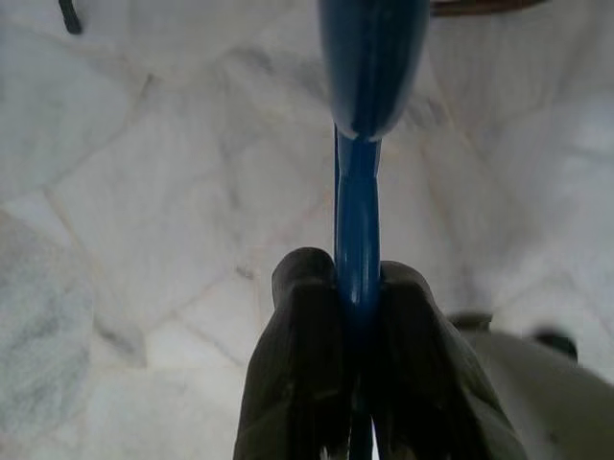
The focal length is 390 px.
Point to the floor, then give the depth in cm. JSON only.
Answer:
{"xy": [144, 192], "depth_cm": 70.0}

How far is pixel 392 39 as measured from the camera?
0.064 m

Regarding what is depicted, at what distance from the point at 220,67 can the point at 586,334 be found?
2.493ft

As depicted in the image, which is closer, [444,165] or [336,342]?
[336,342]

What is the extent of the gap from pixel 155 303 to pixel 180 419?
208 mm

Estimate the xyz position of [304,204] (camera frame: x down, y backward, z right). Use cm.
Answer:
(-4.2, -66.9, -1.1)

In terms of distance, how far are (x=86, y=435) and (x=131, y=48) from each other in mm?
707

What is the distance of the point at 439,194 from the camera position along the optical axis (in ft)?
2.112

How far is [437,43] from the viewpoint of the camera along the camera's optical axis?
66.1cm

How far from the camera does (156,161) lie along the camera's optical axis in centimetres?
70.0

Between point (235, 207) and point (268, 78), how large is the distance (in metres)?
0.236

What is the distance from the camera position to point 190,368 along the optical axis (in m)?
0.682

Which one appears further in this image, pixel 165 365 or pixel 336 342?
pixel 165 365

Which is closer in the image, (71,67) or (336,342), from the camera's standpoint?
(336,342)

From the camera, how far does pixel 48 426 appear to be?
2.282ft

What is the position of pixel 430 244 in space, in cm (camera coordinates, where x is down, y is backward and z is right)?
(2.6, -63.9, 19.5)

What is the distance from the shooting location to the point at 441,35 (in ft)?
2.169

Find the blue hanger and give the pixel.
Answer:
[369,57]

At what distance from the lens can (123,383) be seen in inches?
27.14
